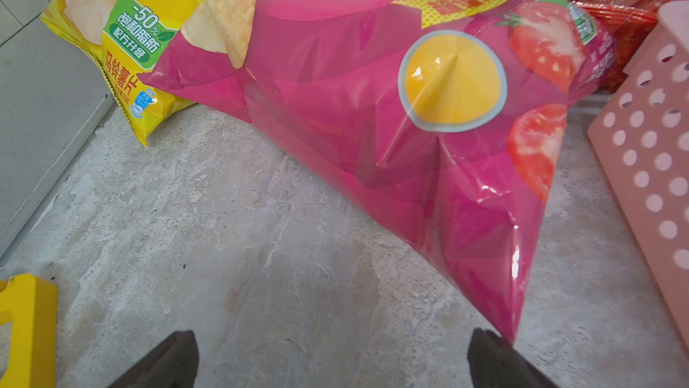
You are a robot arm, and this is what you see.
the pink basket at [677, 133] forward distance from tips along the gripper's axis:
78 millimeters
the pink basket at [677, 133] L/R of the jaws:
Right
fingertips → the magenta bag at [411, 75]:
87 millimeters
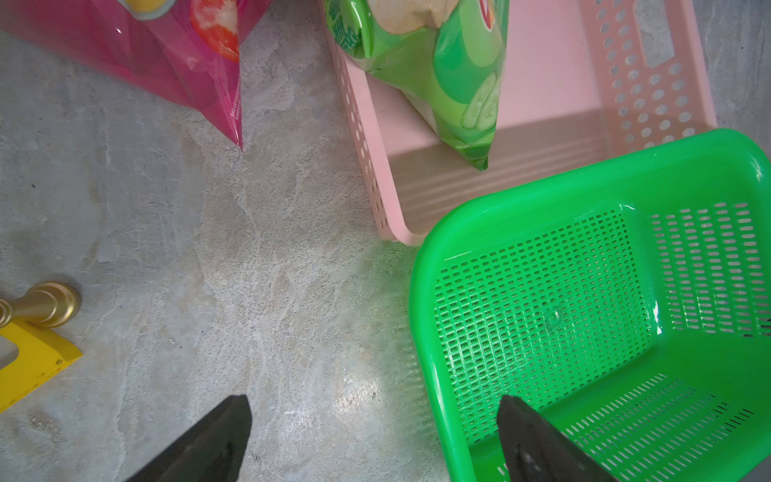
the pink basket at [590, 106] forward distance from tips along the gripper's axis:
295 millimeters
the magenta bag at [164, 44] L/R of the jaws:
Left
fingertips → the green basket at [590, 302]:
319 millimeters
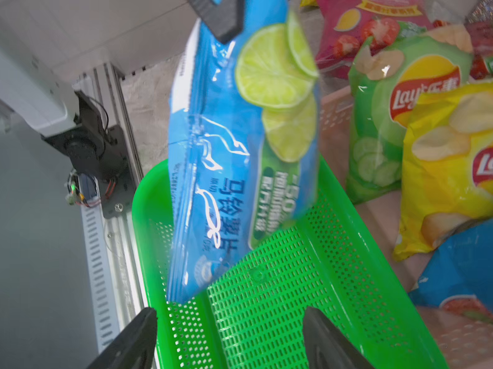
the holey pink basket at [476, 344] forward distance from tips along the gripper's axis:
99 millimeters
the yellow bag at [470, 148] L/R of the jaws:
Right
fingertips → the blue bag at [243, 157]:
73 millimeters
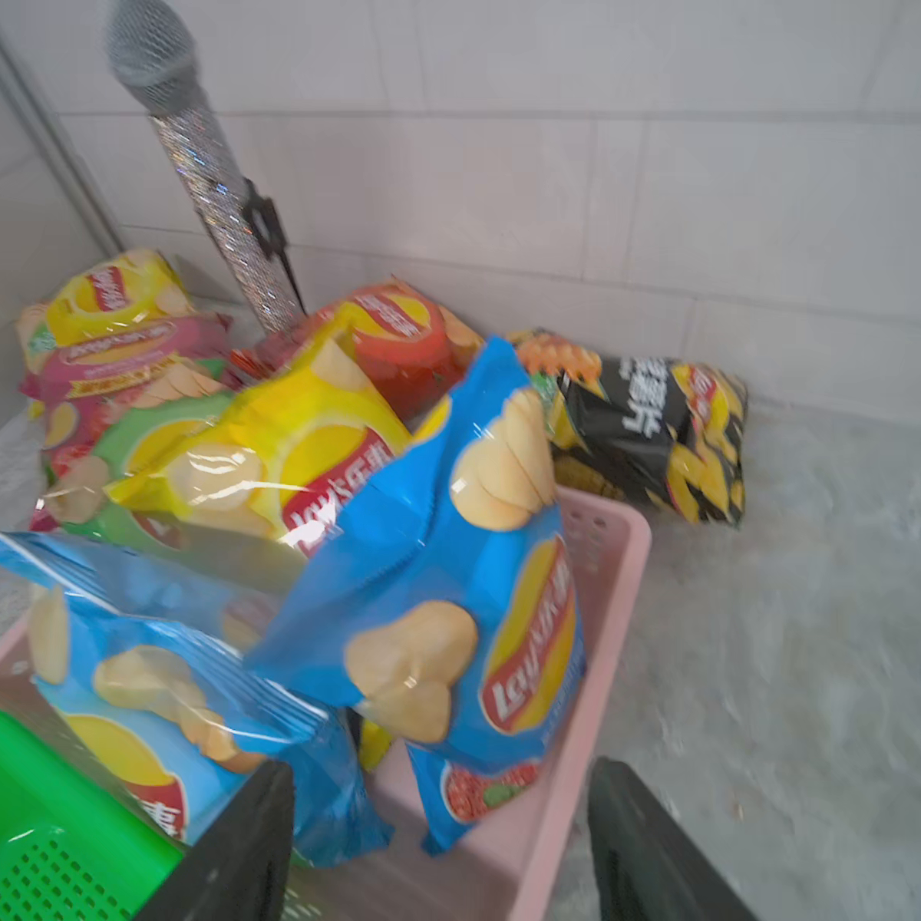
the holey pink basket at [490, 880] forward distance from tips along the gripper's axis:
102 millimeters
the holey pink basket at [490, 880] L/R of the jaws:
Right
